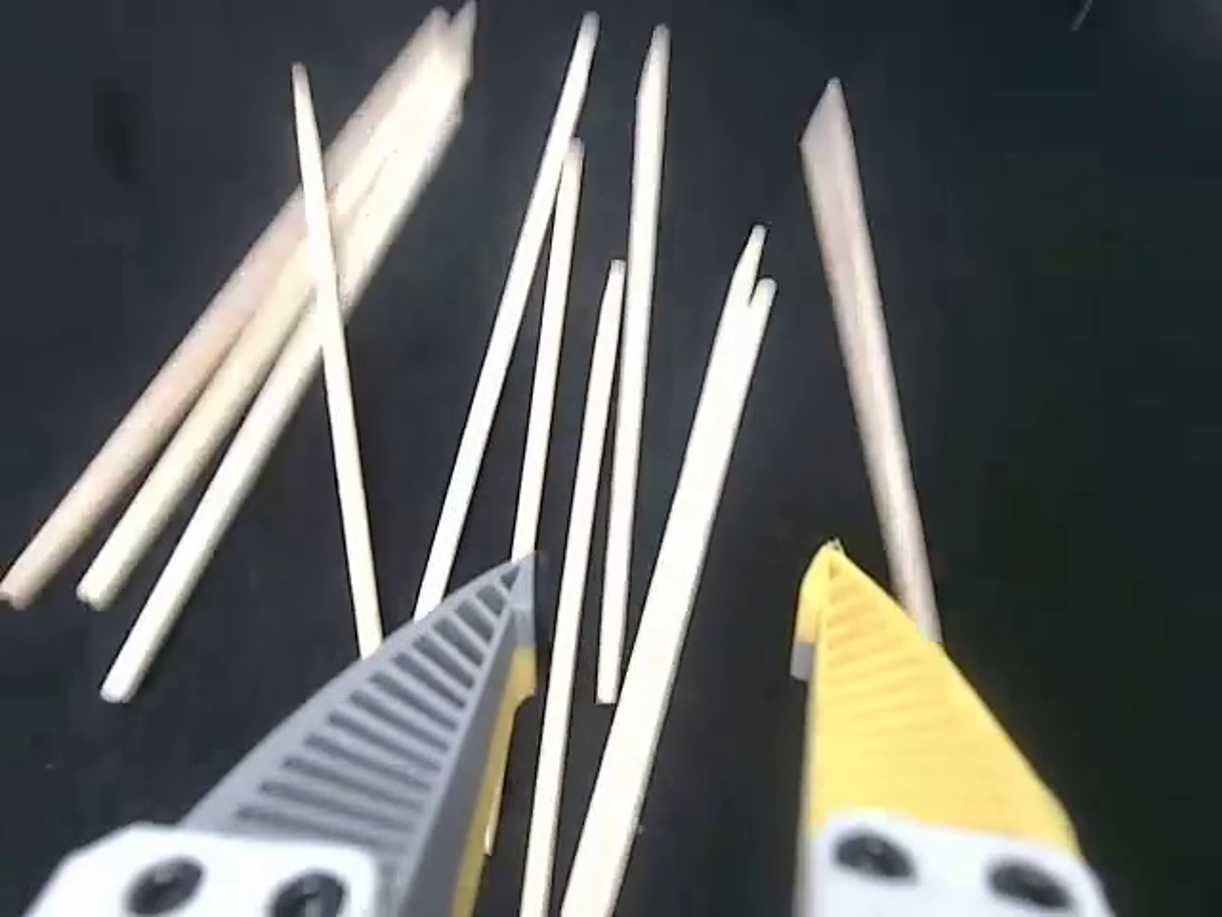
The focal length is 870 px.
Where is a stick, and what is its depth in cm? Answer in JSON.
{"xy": [608, 830], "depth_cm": 23.3}
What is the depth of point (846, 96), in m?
0.280
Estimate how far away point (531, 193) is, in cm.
26.8
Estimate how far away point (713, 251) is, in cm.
27.0
